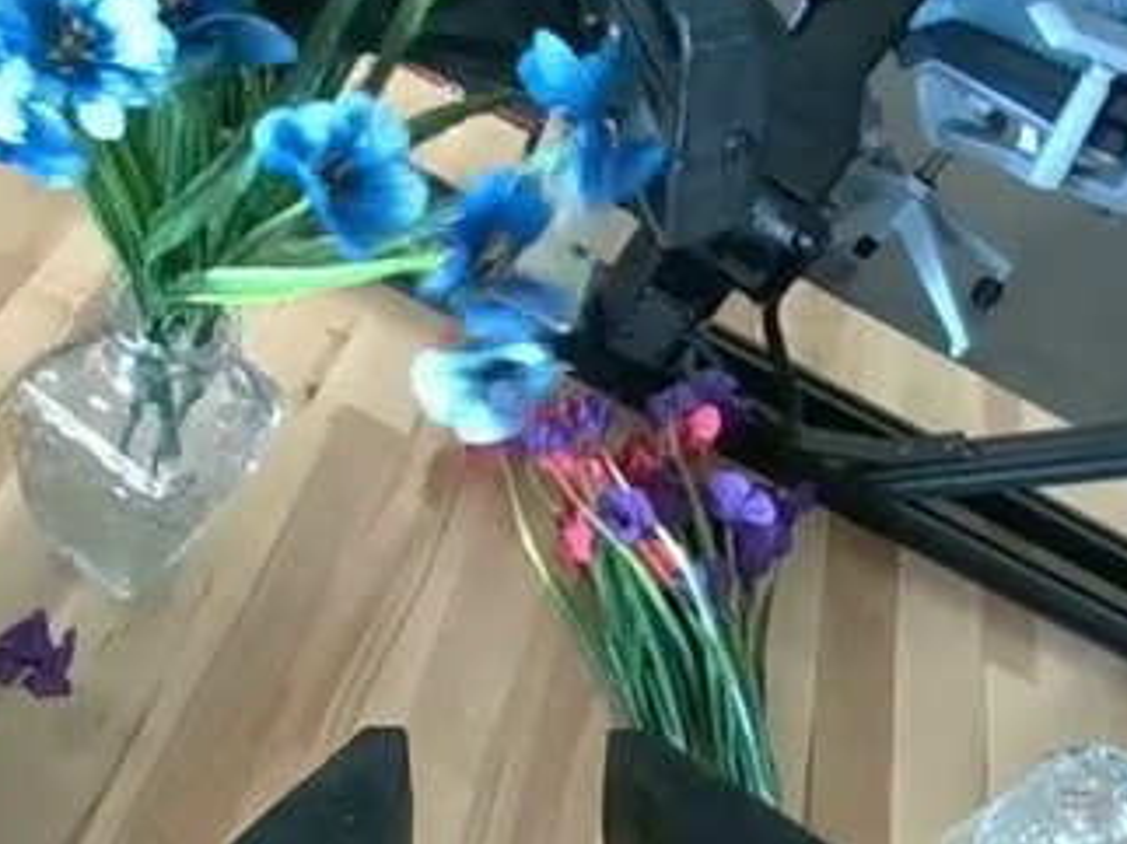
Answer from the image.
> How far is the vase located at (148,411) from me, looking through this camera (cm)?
35.0 cm
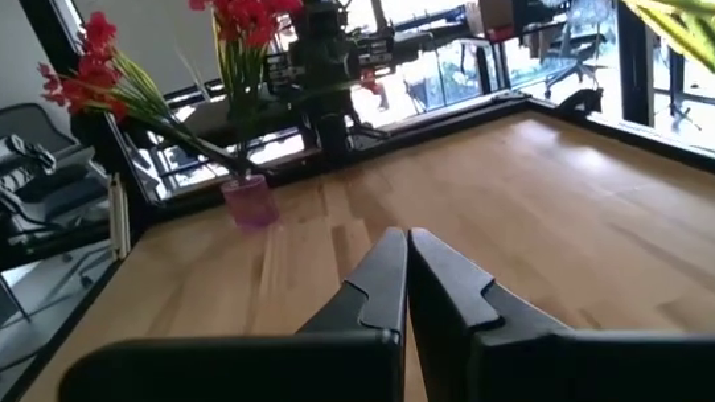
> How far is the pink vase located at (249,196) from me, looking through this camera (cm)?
60.7 cm
